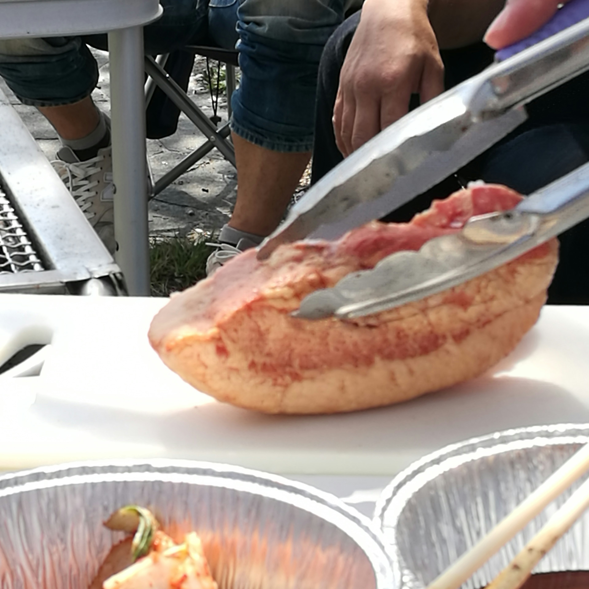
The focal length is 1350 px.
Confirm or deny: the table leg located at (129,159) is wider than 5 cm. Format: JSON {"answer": false}
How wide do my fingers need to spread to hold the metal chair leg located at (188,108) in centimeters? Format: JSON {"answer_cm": 2}
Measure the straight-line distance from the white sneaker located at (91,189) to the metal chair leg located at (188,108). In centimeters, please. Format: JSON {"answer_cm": 27}
